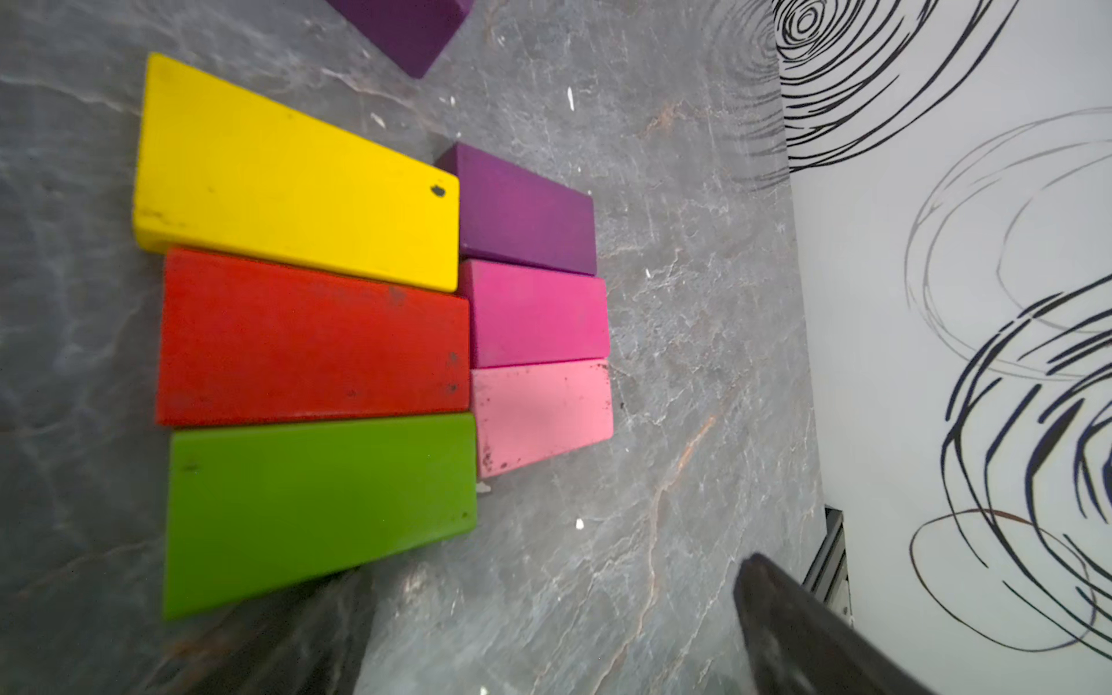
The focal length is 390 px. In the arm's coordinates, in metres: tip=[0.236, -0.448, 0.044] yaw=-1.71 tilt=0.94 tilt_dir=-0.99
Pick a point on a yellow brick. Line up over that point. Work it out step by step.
Yellow brick: at (256, 182)
Spot straight below the gripper: (471, 535)
Gap right in the picture ≈ -0.060 m
Gap up in the picture ≈ 0.079 m
Picture right, in the arm's axes = (cos(yaw), sin(yaw)) = (cos(-1.71), sin(-1.71)) = (-0.139, -0.990)
Picture up, in the arm's axes = (-sin(yaw), cos(yaw)) = (0.990, -0.139)
Move = gap right × picture right + gap up × picture up = -0.060 × (-0.139, -0.990) + 0.079 × (0.990, -0.139) = (0.087, 0.048) m
Goal = tip + move = (0.236, -0.448) + (0.087, 0.048) = (0.323, -0.400) m
Distance to move = √(0.087² + 0.048²) = 0.099 m
Already lined up (within 0.02 m)? 0.099 ≥ 0.02, so no
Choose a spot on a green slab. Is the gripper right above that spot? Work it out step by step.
Green slab: at (303, 500)
Spot straight below the gripper: (471, 535)
Gap right in the picture ≈ -0.048 m
Gap up in the picture ≈ 0.020 m
Picture right, in the arm's axes = (cos(yaw), sin(yaw)) = (cos(-1.71), sin(-1.71)) = (-0.139, -0.990)
Picture up, in the arm's axes = (-sin(yaw), cos(yaw)) = (0.990, -0.139)
Move = gap right × picture right + gap up × picture up = -0.048 × (-0.139, -0.990) + 0.020 × (0.990, -0.139) = (0.026, 0.045) m
Goal = tip + move = (0.236, -0.448) + (0.026, 0.045) = (0.262, -0.403) m
Distance to move = √(0.026² + 0.045²) = 0.052 m
Lined up (within 0.02 m)? 0.052 ≥ 0.02, so no
